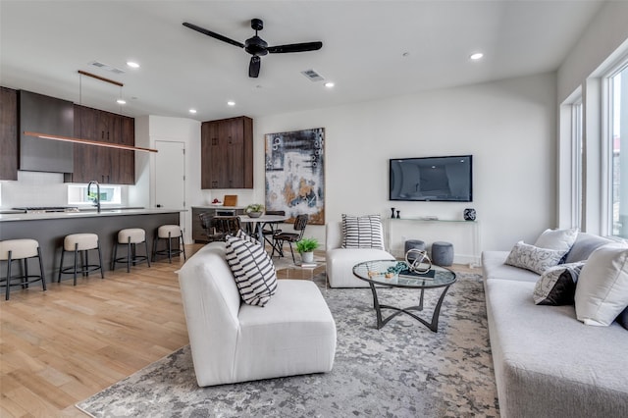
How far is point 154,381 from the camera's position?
1.87 m

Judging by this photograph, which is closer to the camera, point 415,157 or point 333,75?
point 333,75

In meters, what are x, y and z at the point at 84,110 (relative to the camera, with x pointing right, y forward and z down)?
(-4.54, 6.13, -1.95)

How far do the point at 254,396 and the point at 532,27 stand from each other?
4291 millimetres

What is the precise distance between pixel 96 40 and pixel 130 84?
4.83ft

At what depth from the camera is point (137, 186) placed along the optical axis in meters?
7.04

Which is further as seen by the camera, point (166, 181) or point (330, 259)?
point (166, 181)

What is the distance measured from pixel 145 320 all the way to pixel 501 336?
280 centimetres

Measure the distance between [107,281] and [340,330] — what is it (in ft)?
11.0

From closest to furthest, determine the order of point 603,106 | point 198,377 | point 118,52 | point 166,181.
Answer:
point 198,377, point 603,106, point 118,52, point 166,181

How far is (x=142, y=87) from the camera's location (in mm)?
5098

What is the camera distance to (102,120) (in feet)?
21.2

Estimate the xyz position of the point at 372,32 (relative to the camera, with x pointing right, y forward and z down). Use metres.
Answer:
(0.64, 3.38, -1.92)

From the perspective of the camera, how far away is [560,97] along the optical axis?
13.9 feet

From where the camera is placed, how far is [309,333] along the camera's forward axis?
6.00 feet

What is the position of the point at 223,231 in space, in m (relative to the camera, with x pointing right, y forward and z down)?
(-1.47, 5.02, 0.36)

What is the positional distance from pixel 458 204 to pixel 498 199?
0.58 meters

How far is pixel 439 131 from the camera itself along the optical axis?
5238 millimetres

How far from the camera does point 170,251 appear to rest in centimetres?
522

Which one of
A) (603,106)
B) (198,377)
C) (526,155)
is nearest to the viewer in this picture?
(198,377)

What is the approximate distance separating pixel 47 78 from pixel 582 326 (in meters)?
6.76

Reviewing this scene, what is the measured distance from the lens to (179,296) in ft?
11.4

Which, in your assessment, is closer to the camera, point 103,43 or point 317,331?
point 317,331
